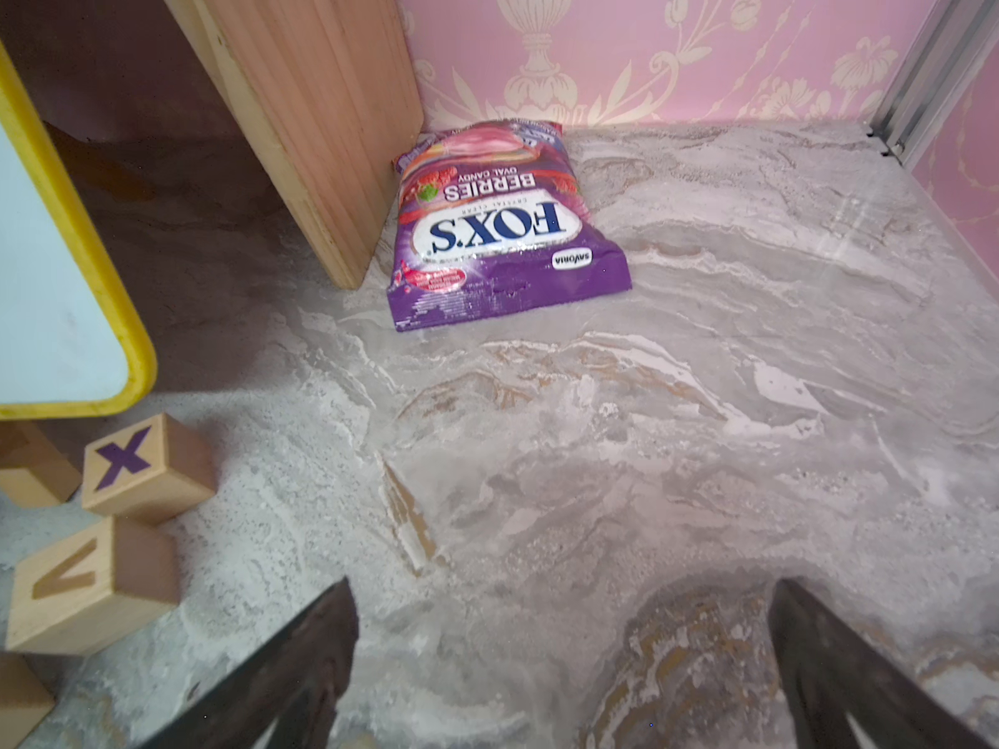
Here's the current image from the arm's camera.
Q: need to line the fingers up with the purple candy bag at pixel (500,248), which way, left or right?
A) left B) right
A: A
Q: Is it a move to the right to line the TCP up with the block at pixel (96,586)?
A) No B) Yes
A: A
Q: Along the approach axis only, how far from the fingertips to the purple candy bag?
A) 51 millimeters B) 175 millimeters C) 95 millimeters D) 28 millimeters
A: B
Q: Find the depth of the block at pixel (96,586).
A) 141 millimeters B) 285 millimeters C) 70 millimeters D) 35 millimeters
A: A
